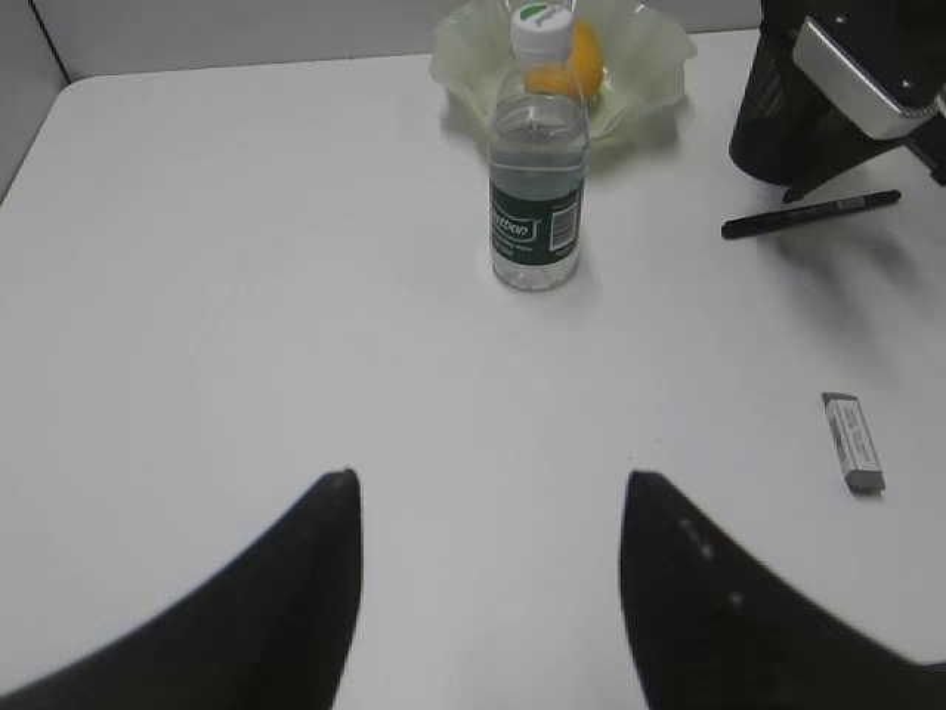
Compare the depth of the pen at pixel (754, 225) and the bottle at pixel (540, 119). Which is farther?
The pen.
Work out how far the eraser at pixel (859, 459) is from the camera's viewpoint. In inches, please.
15.1 in.
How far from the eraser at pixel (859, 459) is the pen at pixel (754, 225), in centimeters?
18.9 cm.
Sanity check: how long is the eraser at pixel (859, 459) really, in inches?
2.2 in.
